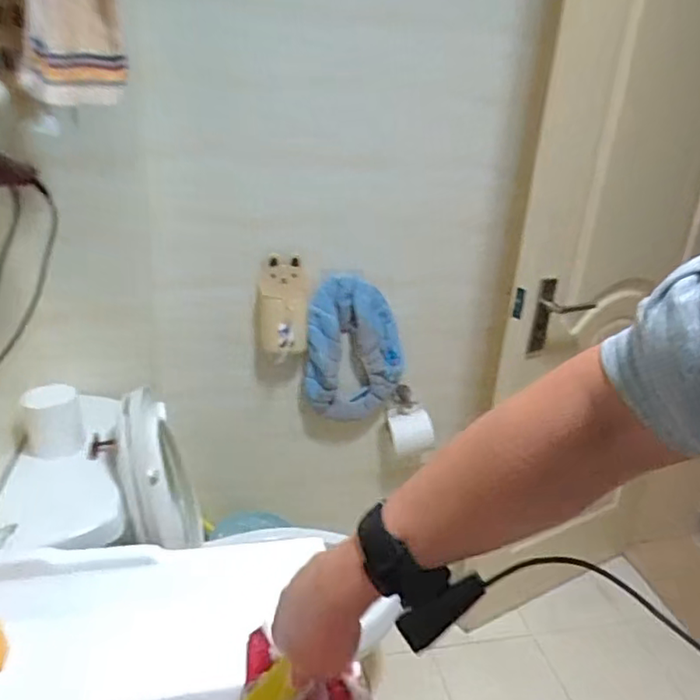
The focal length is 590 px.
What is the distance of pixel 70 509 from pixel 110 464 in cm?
10.7

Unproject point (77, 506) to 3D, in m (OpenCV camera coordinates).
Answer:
(-0.489, 0.281, 1.067)

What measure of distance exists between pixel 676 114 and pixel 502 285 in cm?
57.9

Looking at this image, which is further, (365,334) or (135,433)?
(365,334)

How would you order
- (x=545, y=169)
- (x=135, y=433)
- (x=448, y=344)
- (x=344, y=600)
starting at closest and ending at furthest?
(x=344, y=600)
(x=135, y=433)
(x=545, y=169)
(x=448, y=344)

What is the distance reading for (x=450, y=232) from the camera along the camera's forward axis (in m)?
1.557

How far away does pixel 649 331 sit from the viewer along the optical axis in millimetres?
321

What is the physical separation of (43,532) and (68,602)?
0.466 meters

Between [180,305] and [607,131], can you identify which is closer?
[607,131]

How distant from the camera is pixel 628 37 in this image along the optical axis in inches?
43.41

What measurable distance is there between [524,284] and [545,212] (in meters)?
0.152

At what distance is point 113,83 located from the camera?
66.9cm

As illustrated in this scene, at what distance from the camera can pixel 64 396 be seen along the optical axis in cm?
104.7

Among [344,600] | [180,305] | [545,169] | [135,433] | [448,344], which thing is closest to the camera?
[344,600]

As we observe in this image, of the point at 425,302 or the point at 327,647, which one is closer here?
the point at 327,647

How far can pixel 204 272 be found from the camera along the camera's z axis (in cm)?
147.0

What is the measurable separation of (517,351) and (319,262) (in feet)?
1.731

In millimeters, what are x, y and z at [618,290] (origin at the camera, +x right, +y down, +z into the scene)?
(632, -140, 1398)

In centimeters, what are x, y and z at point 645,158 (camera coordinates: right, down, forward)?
(65.0, -42.2, 130.9)

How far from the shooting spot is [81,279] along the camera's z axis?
1.225 meters

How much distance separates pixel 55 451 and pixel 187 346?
1.638 feet

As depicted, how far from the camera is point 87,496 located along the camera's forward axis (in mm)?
1075

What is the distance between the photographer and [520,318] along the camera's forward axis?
4.238 feet
